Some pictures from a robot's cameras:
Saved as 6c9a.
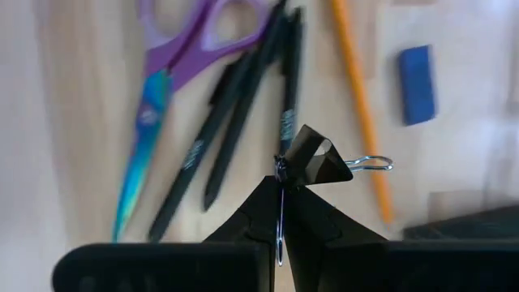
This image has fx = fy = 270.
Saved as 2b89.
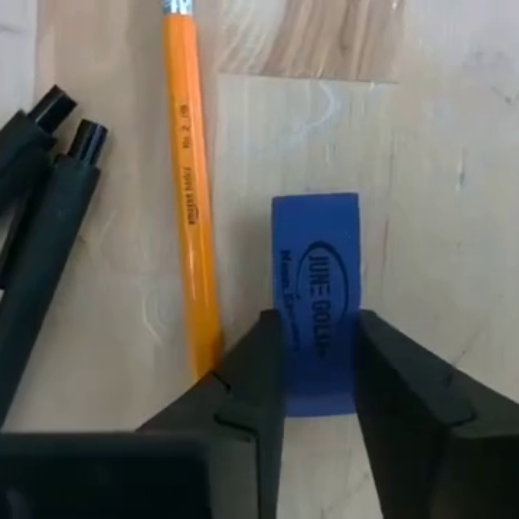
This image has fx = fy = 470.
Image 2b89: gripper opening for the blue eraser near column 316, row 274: 2cm
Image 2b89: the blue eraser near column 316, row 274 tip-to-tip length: 5cm
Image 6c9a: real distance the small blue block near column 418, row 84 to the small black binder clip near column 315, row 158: 12cm
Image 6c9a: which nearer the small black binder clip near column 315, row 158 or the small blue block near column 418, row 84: the small black binder clip
